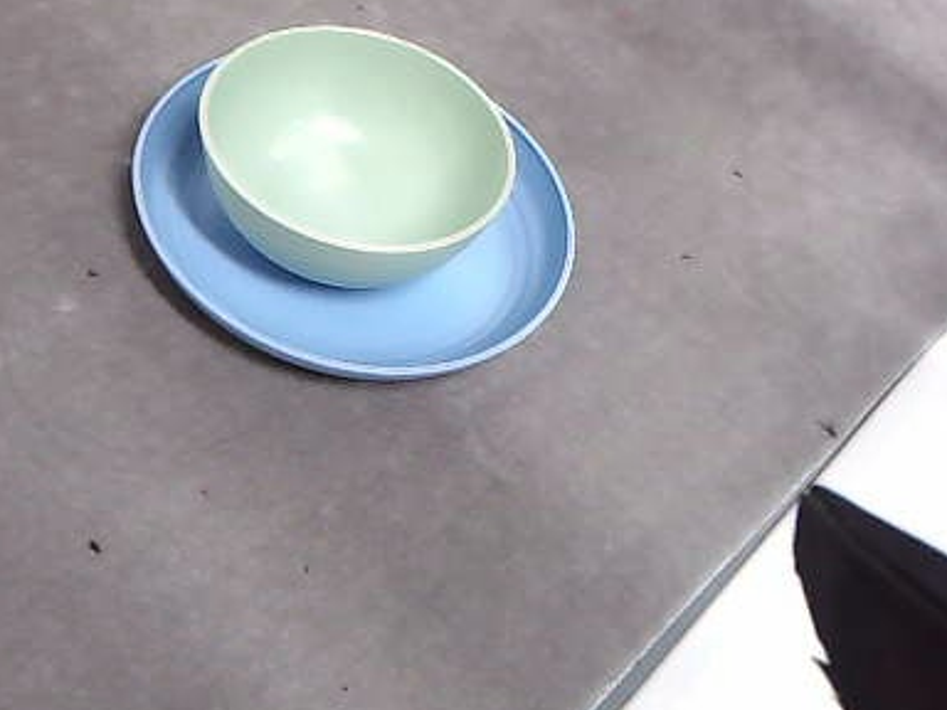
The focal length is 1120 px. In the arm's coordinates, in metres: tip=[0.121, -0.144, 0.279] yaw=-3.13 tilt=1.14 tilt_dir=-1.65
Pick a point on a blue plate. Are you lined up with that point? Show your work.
Blue plate: at (430, 326)
Going straight down, the gripper lands: below the picture
Error right in the picture: about 0.068 m
Error up in the picture: about 0.248 m
Picture right, in the arm's axes = (cos(yaw), sin(yaw)) = (cos(-3.13), sin(-3.13)) = (-1.000, -0.012)
Picture up, in the arm's axes = (-sin(yaw), cos(yaw)) = (0.012, -1.000)
Move = error right * picture right + error up * picture up = 0.068 * (-1.000, -0.012) + 0.248 * (0.012, -1.000) = (-0.065, -0.249) m
Goal = tip + move = (0.121, -0.144) + (-0.065, -0.249) = (0.056, -0.393) m
Length of the move = sqrt((-0.065)^2 + (-0.249)^2) = 0.257 m
Lined up (within 0.02 m)? 0.257 >= 0.02, so no
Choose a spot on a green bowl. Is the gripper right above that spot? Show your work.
Green bowl: at (358, 154)
Going straight down, the gripper lands: below the picture
Error right in the picture: about 0.034 m
Error up in the picture: about 0.342 m
Picture right, in the arm's axes = (cos(yaw), sin(yaw)) = (cos(-3.13), sin(-3.13)) = (-1.000, -0.012)
Picture up, in the arm's axes = (-sin(yaw), cos(yaw)) = (0.012, -1.000)
Move = error right * picture right + error up * picture up = 0.034 * (-1.000, -0.012) + 0.342 * (0.012, -1.000) = (-0.030, -0.342) m
Goal = tip + move = (0.121, -0.144) + (-0.030, -0.342) = (0.091, -0.486) m
Length of the move = sqrt((-0.030)^2 + (-0.342)^2) = 0.343 m
Lined up (within 0.02 m)? 0.343 >= 0.02, so no
